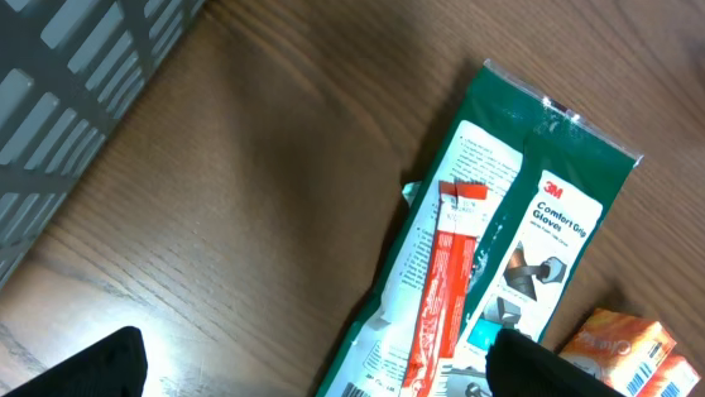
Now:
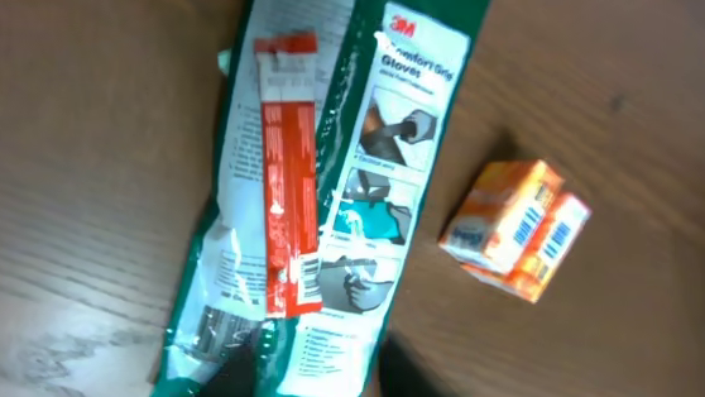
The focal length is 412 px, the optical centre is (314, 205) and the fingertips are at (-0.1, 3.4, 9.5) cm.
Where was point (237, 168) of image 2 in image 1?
[406, 276]
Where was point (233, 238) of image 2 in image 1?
[388, 331]
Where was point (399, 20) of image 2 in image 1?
[551, 185]
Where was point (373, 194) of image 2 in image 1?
[506, 319]
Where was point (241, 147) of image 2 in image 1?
[413, 260]
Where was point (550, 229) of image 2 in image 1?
[660, 386]
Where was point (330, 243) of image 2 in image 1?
[462, 353]
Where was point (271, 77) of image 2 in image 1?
[449, 213]
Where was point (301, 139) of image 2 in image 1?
[462, 265]
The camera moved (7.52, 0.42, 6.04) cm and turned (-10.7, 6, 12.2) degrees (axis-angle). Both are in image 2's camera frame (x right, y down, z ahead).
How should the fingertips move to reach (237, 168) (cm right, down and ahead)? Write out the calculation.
In image 1: (406, 276)
Lens distortion: small
Without the rotation = (406, 276) rotated by (10.7, -6, -12.2) degrees = (365, 182)
Disparity in x = 365 − 237 = 128 px
Pixels from centre = 365 − 314 = 51 px
Depth = (focal length × move right − pixels from centre × move ahead) / disparity = (412 × 7.52 − 51 × 6.04) / 128 = (3098.24 − 308.04) / 128 = 2790.2 / 128 = 21.8 cm
Right of the camera = (x − centre x) × depth / focal length = (237 − 314) × 21.8 / 412 = -4.1 cm
Down from the camera = (y − centre y) × depth / focal length = (168 − 205) × 21.8 / 412 = -2.0 cm
From the fingertips = (right, down, depth) − fingertips = (-4.1, -2.0, 21.8) − (-0.1, 3.4, 9.5) = (-4.0, -5.4, 12.3) cm
Between the fingers? no
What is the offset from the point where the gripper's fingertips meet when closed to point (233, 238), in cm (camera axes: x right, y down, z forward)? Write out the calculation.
In image 1: (388, 331)
Lens distortion: small
Without the rotation = (388, 331) rotated by (10.7, -6, -12.2) degrees = (358, 237)
Disparity in x = 358 − 233 = 125 px
Pixels from centre = 358 − 314 = 44 px
Depth = (focal length × move right − pixels from centre × move ahead) / disparity = (412 × 7.52 − 44 × 6.04) / 125 = (3098.24 − 265.76) / 125 = 2832.48 / 125 = 22.7 cm
Right of the camera = (x − centre x) × depth / focal length = (233 − 314) × 22.7 / 412 = -4.5 cm
Down from the camera = (y − centre y) × depth / focal length = (238 − 205) × 22.7 / 412 = 1.8 cm
From the fingertips = (right, down, depth) − fingertips = (-4.5, 1.8, 22.7) − (-0.1, 3.4, 9.5) = (-4.4, -1.6, 13.2) cm
Between the fingers? no
